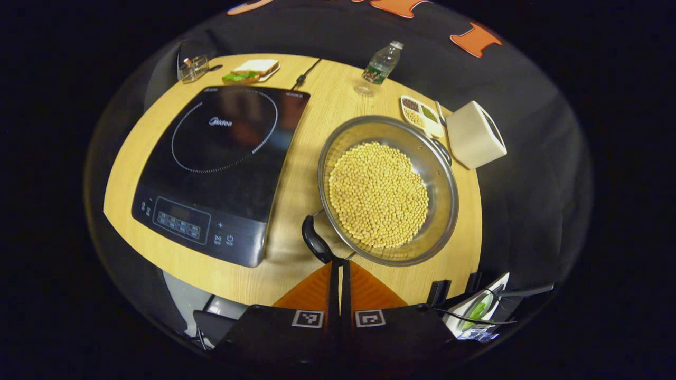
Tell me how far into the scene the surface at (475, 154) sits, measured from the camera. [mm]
I'd estimate 358 mm.
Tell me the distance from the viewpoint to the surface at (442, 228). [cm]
The surface at (442, 228) sits about 25.0 cm away.
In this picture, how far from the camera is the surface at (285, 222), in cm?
It's about 24.2 cm away.
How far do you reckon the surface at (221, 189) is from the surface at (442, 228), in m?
0.356 m or so.
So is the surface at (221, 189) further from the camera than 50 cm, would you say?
No
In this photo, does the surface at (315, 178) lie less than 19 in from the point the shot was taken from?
Yes
